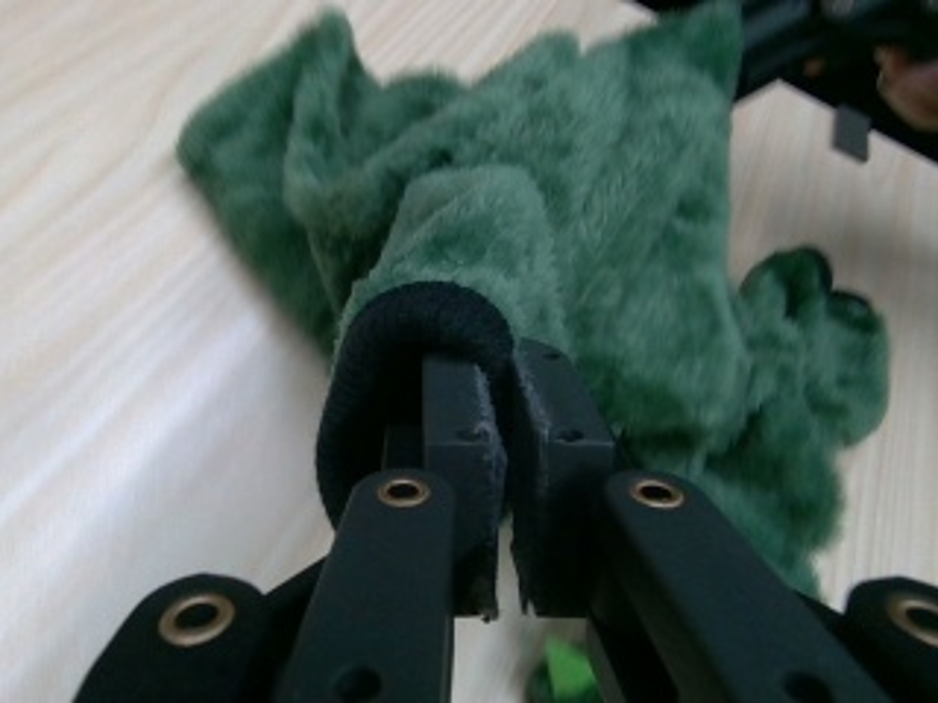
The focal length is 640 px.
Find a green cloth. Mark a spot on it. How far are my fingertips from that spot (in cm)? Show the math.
Where the fingertips would meet: at (488, 394), depth ≈ 11.4 cm
Green cloth: at (728, 373), depth ≈ 13.9 cm
Forward = object depth − fingertip depth = 13.9 − 11.4 = 2.5 cm
Right of the fingertips ≈ 5.5 cm
Down from the fingertips ≈ -0.3 cm
Distance = √(forward² + right² + down²) = √(2.5² + 5.5² + (-0.3)²) = 6.0 cm
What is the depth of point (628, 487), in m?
0.071
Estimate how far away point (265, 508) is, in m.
0.179
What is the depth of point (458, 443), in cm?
7.6
